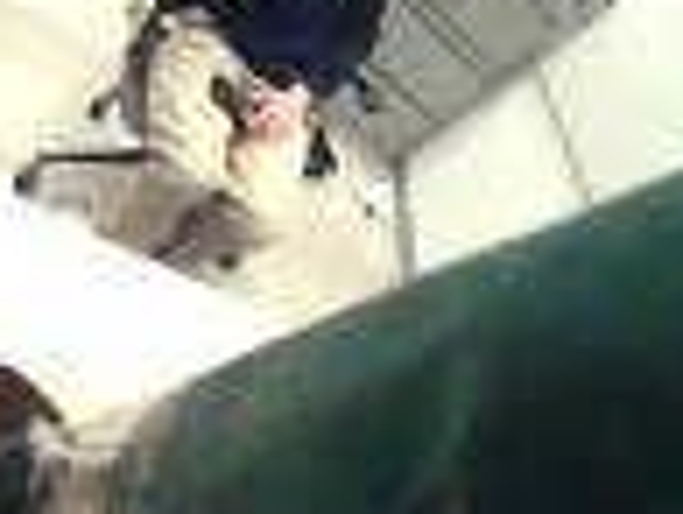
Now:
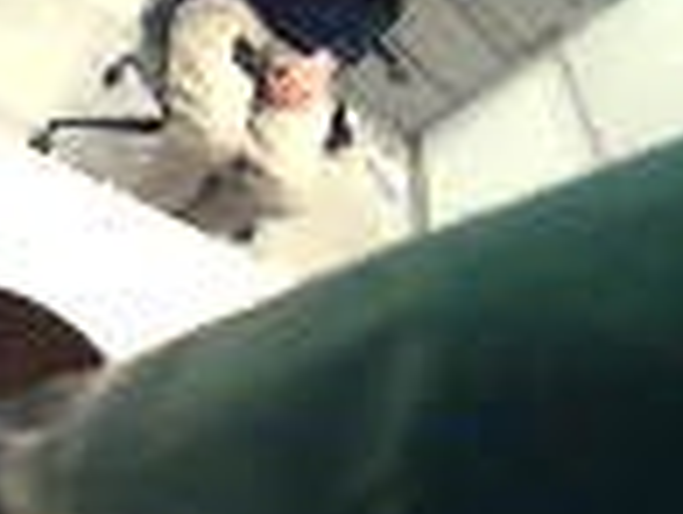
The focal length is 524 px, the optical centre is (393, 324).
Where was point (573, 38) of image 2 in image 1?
[551, 59]
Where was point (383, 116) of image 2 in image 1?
[366, 140]
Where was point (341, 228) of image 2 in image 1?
[326, 255]
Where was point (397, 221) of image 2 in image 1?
[383, 245]
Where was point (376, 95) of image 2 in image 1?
[357, 121]
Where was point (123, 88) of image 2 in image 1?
[107, 122]
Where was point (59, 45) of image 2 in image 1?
[45, 79]
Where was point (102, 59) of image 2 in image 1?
[86, 93]
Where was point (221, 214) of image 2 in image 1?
[202, 249]
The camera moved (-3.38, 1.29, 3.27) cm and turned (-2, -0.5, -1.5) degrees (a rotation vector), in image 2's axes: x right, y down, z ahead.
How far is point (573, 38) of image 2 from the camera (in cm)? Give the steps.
Match in image 1: (551, 59)
Lens distortion: too large to triangulate
Depth by eye ≈ 197.3 cm
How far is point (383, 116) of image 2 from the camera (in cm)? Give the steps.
Match in image 1: (366, 140)
Lens distortion: too large to triangulate
Depth by eye ≈ 242.7 cm
